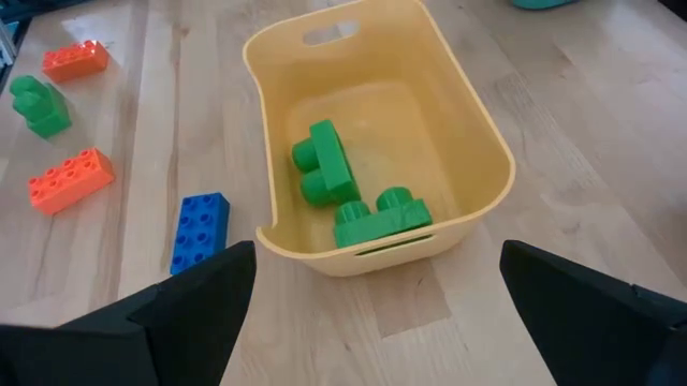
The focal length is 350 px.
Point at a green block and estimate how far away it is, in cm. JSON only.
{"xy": [327, 181], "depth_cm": 23.8}
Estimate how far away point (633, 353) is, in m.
0.062
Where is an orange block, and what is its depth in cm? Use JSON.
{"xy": [72, 180], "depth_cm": 29.6}
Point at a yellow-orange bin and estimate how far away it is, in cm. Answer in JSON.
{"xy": [378, 80], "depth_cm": 31.6}
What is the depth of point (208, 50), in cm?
39.2
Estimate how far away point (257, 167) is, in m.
0.296
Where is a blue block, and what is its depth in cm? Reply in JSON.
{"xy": [204, 213], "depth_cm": 25.5}
